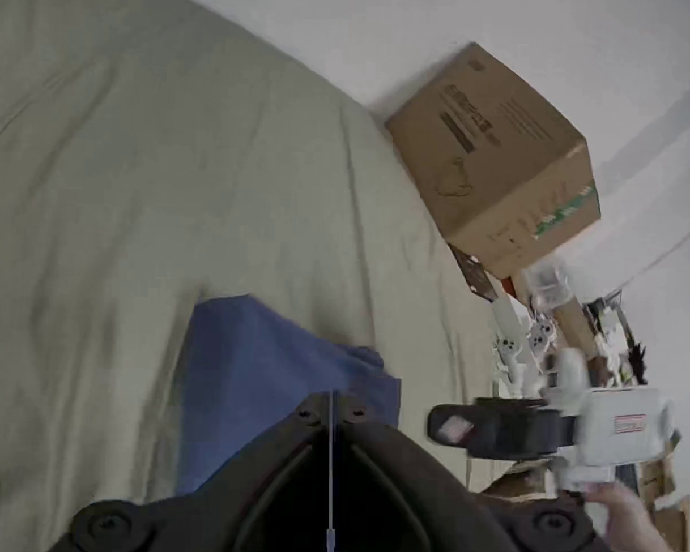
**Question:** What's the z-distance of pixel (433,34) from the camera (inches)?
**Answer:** 34.8 inches

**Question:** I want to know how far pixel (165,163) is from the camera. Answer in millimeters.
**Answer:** 299 millimeters

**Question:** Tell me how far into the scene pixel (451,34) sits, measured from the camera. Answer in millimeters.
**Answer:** 889 millimeters

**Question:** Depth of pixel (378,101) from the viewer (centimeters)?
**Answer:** 110.2 centimeters

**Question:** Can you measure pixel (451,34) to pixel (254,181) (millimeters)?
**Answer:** 1011 millimeters

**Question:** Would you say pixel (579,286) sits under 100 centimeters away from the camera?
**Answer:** No

